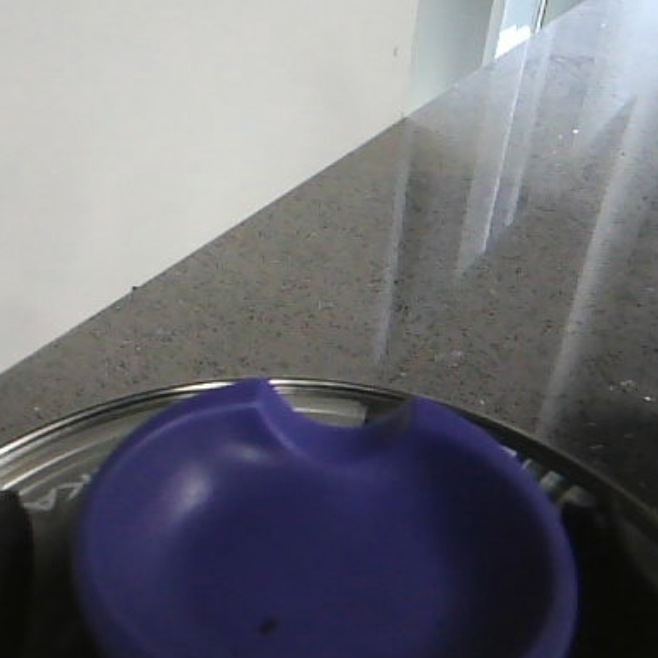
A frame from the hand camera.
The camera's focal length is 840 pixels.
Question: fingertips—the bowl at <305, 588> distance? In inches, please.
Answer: 0.6 in

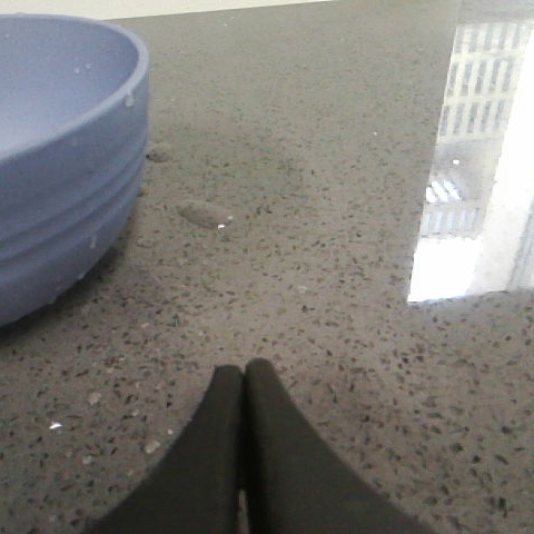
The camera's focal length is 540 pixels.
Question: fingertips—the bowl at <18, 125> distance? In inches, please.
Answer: 6.9 in

